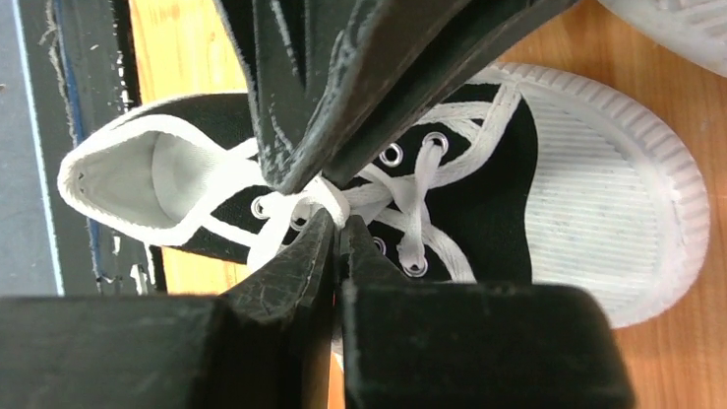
Q1. Looking at the image, how far left or right of the fingertips is the shoe @ (698, 0)? A rough figure will do. Don't use digits.
A1. nine centimetres to the right

Q2. Along the line the hand is pointing, how far ahead of the fingertips does the shoe @ (698, 0) lie? A rough figure will do. Don't use digits.
A2. two centimetres

